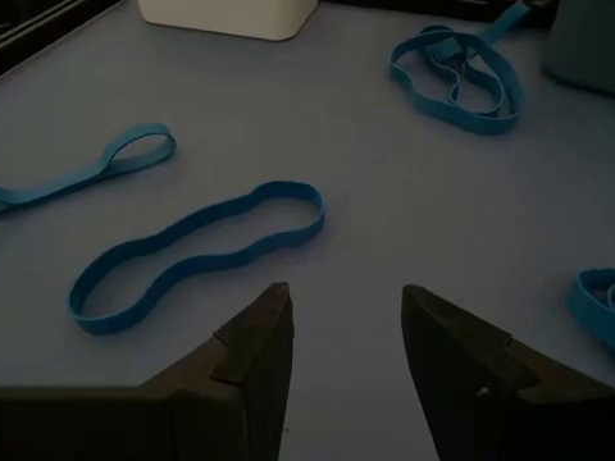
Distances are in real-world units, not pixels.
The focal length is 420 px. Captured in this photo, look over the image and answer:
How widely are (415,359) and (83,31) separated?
514mm

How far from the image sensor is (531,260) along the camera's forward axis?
245 mm

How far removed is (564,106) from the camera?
0.358 metres

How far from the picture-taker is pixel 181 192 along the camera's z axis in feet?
0.932

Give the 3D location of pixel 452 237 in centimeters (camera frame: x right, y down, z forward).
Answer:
(9.0, 0.4, 25.6)

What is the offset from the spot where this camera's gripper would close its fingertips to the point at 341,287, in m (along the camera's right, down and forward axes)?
(0.007, 0.012, 0.123)

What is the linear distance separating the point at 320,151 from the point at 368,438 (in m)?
0.202

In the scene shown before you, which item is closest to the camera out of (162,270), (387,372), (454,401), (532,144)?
(454,401)

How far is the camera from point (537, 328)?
215mm

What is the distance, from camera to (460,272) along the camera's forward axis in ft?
0.784

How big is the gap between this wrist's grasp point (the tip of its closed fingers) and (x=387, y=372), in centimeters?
10.7

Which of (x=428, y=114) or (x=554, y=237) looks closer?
(x=554, y=237)

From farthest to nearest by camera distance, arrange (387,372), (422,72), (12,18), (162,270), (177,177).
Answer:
(12,18), (422,72), (177,177), (162,270), (387,372)

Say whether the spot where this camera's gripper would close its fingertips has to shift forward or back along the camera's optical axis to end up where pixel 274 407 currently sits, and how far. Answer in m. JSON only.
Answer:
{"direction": "back", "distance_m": 0.027}

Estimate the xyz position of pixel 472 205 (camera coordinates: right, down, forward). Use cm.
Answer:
(11.0, -1.7, 27.5)

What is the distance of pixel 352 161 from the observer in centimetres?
30.5

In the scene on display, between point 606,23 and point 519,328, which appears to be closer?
point 519,328

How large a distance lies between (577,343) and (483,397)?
18.3cm

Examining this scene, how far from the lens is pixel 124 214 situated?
0.270 metres

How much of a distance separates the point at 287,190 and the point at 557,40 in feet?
0.932

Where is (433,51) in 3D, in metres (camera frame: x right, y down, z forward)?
(0.118, -0.167, 0.386)

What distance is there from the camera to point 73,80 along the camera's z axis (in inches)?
15.16

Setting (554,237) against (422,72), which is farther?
(422,72)

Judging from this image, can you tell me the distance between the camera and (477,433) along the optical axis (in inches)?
2.69

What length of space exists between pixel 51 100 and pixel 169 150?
0.142m

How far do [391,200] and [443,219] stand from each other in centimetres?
3.6

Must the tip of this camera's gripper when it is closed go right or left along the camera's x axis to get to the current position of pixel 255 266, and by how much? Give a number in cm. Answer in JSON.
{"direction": "left", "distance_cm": 4.2}
